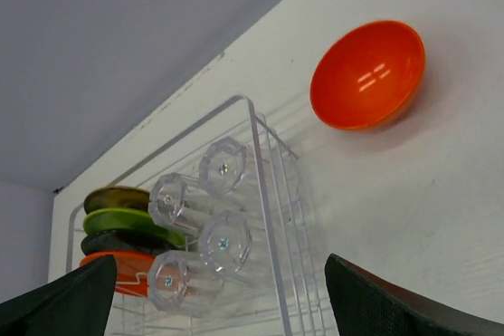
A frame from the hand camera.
(1) If the black plate near 122,239 gets towed away from the middle of the image, which side goes first, right or left?
Solution: left
(2) Which way, left or right, is the correct direction to pan the camera to centre the orange plate near 366,81?
Solution: right
